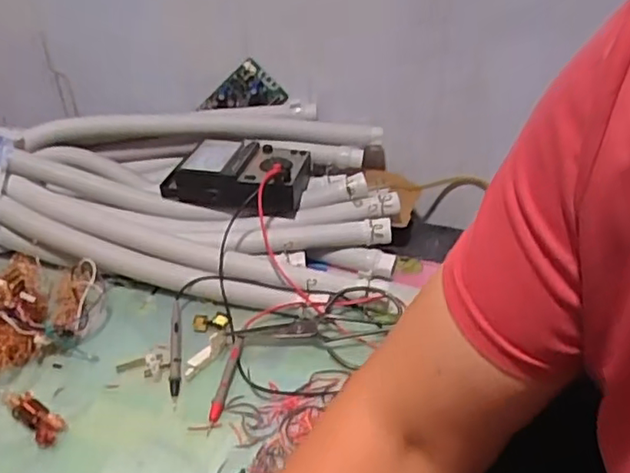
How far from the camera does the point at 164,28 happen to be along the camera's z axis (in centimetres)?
90.1

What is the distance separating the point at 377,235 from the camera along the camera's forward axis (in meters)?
0.807

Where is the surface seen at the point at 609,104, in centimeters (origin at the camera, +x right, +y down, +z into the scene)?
(11.8, -5.3, 24.4)

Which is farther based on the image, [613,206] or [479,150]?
[479,150]

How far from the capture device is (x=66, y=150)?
83.0 centimetres

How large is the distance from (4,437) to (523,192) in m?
0.538

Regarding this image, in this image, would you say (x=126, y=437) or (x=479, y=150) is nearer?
(x=126, y=437)

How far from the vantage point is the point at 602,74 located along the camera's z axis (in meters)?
0.250

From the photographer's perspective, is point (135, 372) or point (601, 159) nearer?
point (601, 159)

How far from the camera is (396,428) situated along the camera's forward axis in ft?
1.095

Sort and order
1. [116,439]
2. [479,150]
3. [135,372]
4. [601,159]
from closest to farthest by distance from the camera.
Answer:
[601,159] < [116,439] < [135,372] < [479,150]

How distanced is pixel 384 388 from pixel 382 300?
388 millimetres

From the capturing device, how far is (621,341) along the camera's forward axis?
10.59 inches

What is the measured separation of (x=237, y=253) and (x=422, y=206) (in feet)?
1.218

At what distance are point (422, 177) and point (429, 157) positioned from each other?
0.039 meters

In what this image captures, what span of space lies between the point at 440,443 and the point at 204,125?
25.98 inches

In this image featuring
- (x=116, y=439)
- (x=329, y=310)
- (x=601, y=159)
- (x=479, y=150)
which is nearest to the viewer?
(x=601, y=159)

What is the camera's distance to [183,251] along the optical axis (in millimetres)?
745

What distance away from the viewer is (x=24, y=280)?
26.59 inches

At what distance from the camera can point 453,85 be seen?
916mm

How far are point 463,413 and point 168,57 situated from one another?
2.807ft

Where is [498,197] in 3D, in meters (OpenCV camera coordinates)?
(0.090, -0.019, 0.300)

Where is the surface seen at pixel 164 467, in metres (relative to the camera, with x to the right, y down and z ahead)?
(-0.138, 0.212, 0.561)
